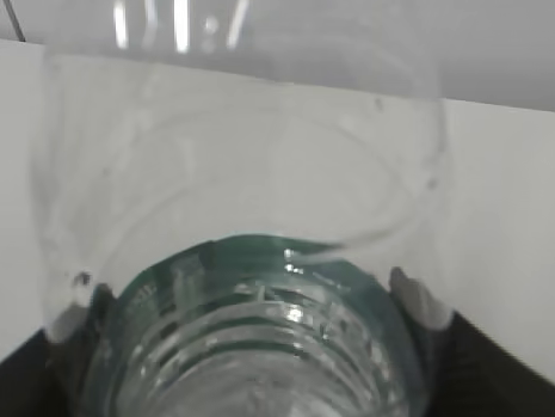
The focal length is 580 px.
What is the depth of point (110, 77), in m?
0.363
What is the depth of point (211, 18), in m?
0.351
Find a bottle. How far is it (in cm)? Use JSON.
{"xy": [240, 148], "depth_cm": 29.2}
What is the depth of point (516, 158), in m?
0.252
